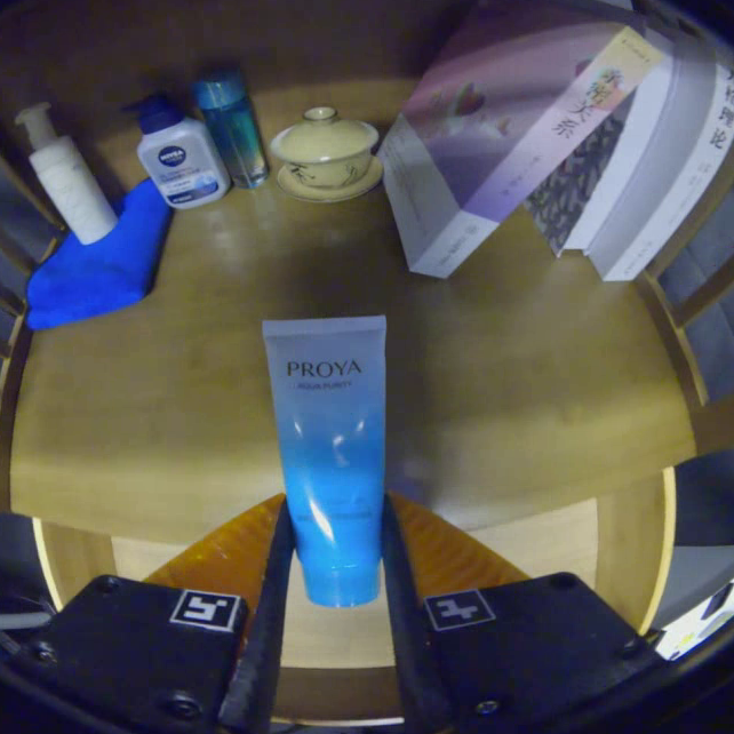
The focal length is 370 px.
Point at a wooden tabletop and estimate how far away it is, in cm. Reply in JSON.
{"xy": [537, 395], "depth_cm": 20.1}
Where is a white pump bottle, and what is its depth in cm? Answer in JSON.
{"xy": [66, 178], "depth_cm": 21.5}
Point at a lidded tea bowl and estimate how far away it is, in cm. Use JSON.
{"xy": [325, 152], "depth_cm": 22.9}
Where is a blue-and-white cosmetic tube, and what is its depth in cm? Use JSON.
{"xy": [328, 441], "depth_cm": 11.0}
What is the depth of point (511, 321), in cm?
22.3
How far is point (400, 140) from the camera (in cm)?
23.9
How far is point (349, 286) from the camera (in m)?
0.247
